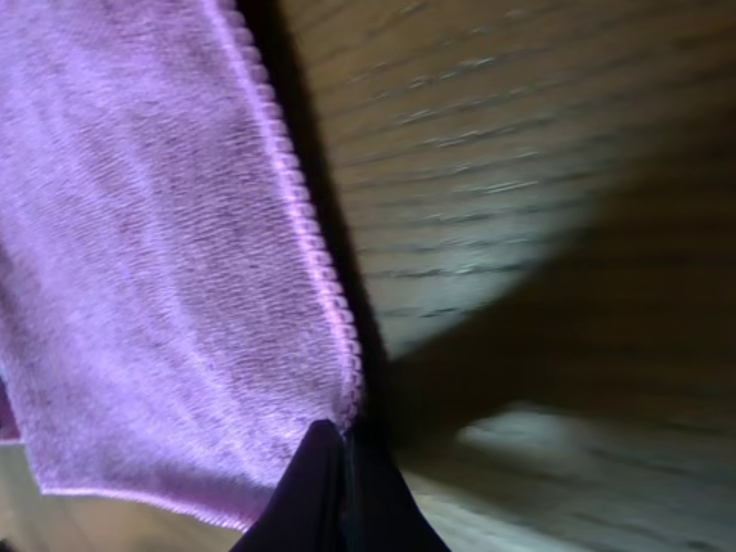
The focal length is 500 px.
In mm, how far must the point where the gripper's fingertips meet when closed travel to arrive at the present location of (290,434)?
13

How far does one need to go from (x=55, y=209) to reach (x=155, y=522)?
0.128 m

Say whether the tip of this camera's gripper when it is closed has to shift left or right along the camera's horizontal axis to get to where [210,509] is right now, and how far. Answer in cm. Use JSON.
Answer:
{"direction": "left", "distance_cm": 3.6}

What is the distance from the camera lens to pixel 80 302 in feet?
0.486

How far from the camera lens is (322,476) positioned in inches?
2.74

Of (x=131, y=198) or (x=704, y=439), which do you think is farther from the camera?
(x=131, y=198)

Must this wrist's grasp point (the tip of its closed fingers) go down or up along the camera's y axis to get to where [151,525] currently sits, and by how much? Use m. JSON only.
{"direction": "down", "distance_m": 0.067}

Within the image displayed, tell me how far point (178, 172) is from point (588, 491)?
9.2cm

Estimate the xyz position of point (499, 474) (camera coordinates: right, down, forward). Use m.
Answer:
(0.021, 0.032, 0.080)

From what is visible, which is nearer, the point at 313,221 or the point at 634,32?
the point at 634,32

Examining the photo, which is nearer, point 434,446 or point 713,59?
point 713,59

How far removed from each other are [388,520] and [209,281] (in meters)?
0.064

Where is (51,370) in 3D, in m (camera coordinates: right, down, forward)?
(-0.115, 0.034, 0.173)

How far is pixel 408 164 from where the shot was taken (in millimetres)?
71

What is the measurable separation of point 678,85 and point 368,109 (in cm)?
3.8

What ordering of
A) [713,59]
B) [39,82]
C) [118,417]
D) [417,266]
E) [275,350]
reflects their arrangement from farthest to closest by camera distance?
1. [118,417]
2. [39,82]
3. [275,350]
4. [417,266]
5. [713,59]

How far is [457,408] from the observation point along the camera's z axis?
8.1 centimetres

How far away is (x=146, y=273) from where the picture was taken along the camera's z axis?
11.9 cm

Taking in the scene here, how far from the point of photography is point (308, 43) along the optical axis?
0.074 metres

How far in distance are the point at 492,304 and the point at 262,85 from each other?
0.163 feet

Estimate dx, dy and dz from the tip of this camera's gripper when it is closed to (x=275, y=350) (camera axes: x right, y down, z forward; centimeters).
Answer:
(-1.2, -2.0, 0.3)

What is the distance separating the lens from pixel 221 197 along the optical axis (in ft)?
0.309

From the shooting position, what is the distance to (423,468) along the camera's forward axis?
0.090 meters

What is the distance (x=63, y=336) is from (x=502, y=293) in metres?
0.155

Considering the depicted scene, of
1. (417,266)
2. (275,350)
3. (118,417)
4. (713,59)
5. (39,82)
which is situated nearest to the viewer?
(713,59)

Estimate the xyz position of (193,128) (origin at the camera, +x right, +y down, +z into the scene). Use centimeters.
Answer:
(-3.3, -2.8, 9.3)

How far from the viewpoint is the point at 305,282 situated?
0.088 meters
